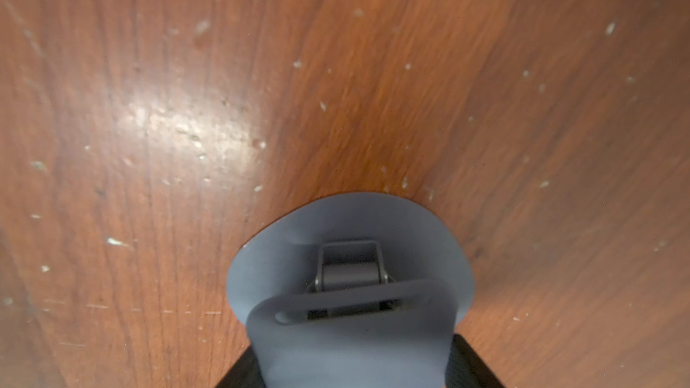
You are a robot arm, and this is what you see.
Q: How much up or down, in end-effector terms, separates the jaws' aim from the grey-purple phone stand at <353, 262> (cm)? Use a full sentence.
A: In the gripper's frame, the grey-purple phone stand sits relative to its pointing line, up or down, at 3.4 centimeters up.
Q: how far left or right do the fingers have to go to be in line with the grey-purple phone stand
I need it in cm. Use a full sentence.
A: Lining my fingers up with the grey-purple phone stand takes a sideways move of 0.3 centimeters to the left.
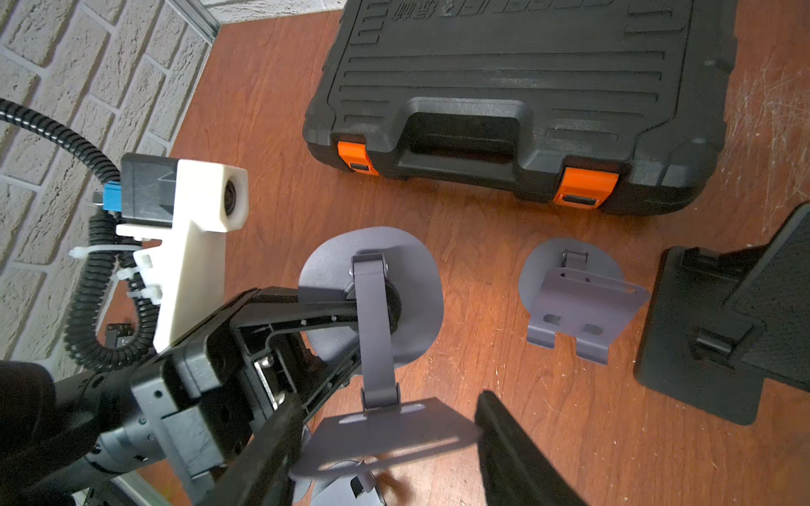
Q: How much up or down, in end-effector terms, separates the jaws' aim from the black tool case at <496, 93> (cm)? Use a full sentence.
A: In the gripper's frame, the black tool case sits relative to its pointing line, up or down, at 9.0 centimeters up.
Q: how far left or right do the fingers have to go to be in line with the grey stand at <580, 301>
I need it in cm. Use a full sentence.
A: Lining my fingers up with the grey stand at <580, 301> takes a sideways move of 13.5 centimeters to the right.
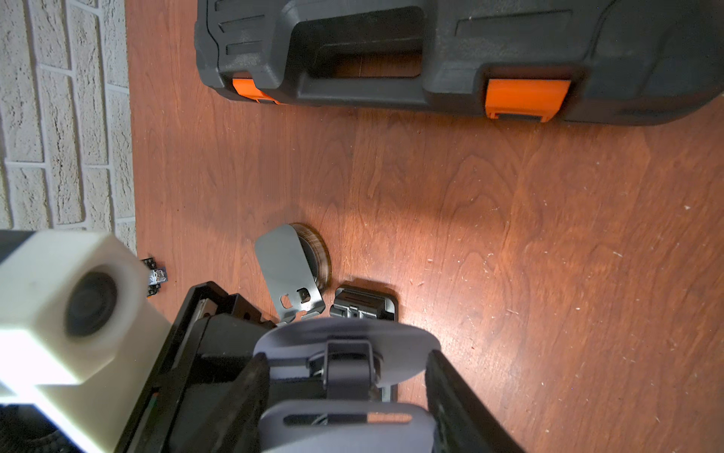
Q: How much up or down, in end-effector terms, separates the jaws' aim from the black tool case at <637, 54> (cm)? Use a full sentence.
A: In the gripper's frame, the black tool case sits relative to its pointing line, up or down, at 9.9 centimeters up.
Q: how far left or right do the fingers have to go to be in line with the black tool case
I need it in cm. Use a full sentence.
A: Lining my fingers up with the black tool case takes a sideways move of 11.5 centimeters to the right.
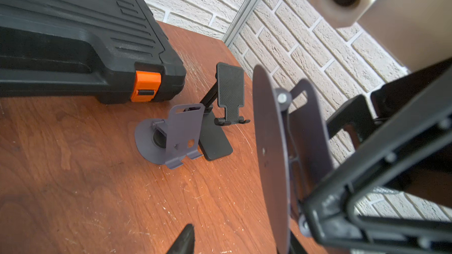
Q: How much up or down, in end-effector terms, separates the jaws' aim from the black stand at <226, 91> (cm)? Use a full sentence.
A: In the gripper's frame, the black stand at <226, 91> sits relative to its pointing line, up or down, at 1.5 centimeters up.
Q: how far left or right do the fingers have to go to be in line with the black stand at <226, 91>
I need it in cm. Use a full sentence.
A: Lining my fingers up with the black stand at <226, 91> takes a sideways move of 1.8 centimeters to the left.
